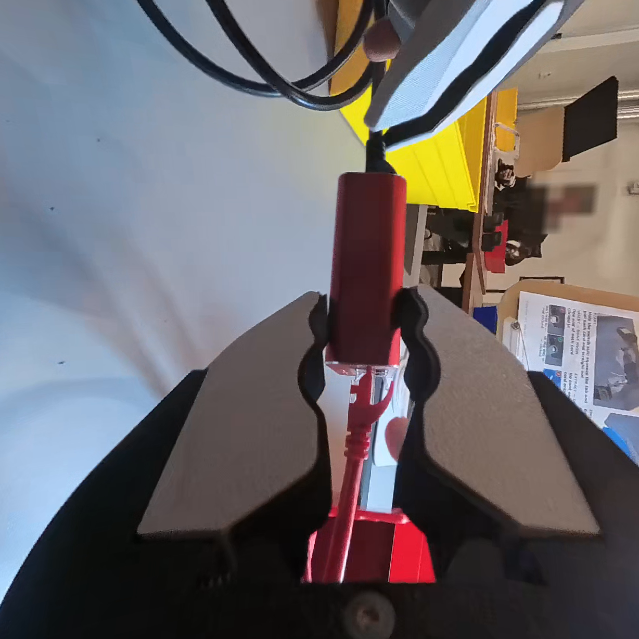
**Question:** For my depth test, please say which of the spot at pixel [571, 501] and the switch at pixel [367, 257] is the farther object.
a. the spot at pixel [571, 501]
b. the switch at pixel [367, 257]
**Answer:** b

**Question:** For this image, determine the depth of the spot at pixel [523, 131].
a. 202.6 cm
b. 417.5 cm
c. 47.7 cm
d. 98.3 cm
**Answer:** a

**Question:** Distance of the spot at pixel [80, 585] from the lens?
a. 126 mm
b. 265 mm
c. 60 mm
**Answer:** c

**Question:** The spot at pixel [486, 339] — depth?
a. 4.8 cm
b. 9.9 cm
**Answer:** b

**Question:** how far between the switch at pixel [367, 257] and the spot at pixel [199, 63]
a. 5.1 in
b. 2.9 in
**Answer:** a

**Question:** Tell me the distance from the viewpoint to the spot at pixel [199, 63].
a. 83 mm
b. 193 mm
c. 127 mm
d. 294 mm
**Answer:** b

